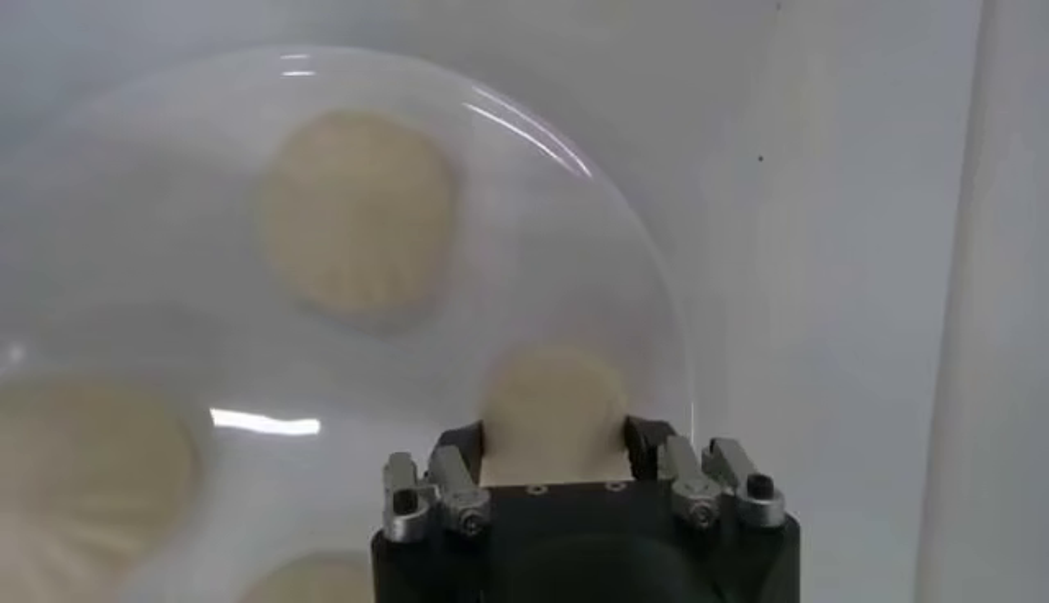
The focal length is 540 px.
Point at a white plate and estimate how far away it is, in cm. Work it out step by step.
Location: (143, 295)
Opposite edges: (107, 371), (610, 183)
Apparent size = √((610 − 107)² + (371 − 183)²) = 537 px
True size ≈ 23.0 cm
Distance from the camera = focal length × true size ÷ apparent size = 540 × 23.0 ÷ 537 = 23.1 cm
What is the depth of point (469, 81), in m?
0.240
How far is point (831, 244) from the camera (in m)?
0.328
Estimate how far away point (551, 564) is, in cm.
13.1
